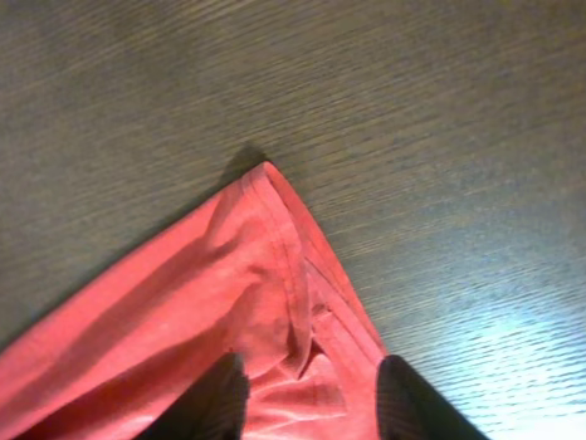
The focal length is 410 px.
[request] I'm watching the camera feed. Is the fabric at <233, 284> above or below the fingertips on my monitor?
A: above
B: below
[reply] A
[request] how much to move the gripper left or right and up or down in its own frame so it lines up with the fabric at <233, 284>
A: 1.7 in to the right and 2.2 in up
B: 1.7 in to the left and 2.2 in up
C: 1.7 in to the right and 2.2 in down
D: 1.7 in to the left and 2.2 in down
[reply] D
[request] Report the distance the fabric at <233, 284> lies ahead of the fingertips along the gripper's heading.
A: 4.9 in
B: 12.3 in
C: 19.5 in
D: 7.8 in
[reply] A
